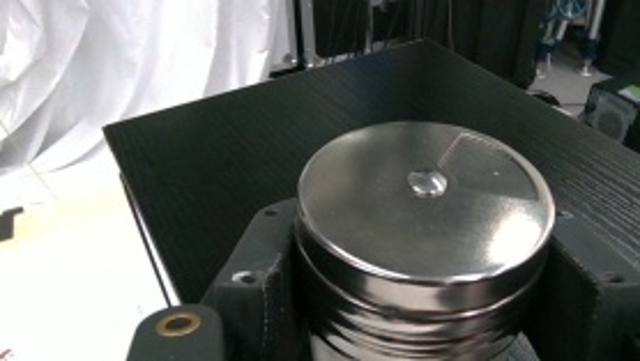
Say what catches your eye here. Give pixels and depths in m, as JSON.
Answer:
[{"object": "shiny steel canister", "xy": [417, 281], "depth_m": 0.060}]

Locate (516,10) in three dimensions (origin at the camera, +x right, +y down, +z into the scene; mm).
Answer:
(725, -626, 1817)

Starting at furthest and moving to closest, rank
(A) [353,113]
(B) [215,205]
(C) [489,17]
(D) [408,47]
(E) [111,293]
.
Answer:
(C) [489,17] > (E) [111,293] > (D) [408,47] > (A) [353,113] > (B) [215,205]

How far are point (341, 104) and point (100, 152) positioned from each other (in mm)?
1647

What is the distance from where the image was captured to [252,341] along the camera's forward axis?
2.80 inches

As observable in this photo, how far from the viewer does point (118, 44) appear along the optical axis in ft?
5.463

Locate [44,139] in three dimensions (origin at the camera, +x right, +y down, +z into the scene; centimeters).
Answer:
(-87.6, -12.9, 168.8)

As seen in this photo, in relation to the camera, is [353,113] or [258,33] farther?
[258,33]

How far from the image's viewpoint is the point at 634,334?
6.6 cm

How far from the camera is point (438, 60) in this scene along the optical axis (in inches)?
11.81

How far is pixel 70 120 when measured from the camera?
1710 mm

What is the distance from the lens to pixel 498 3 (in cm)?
176.8

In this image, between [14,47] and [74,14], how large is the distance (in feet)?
0.606

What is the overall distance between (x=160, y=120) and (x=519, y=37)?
6.278 ft

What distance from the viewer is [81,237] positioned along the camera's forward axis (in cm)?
51.3

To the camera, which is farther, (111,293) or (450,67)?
(111,293)

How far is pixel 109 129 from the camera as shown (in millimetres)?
257

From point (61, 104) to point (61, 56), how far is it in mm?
170
